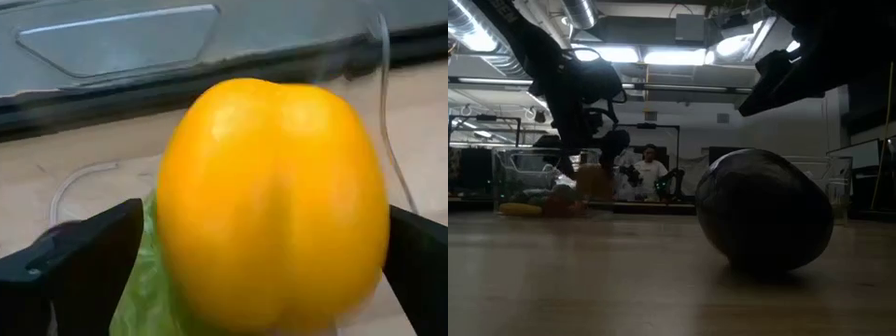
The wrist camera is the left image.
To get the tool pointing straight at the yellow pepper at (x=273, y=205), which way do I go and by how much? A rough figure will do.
0 cm right, 2 cm up
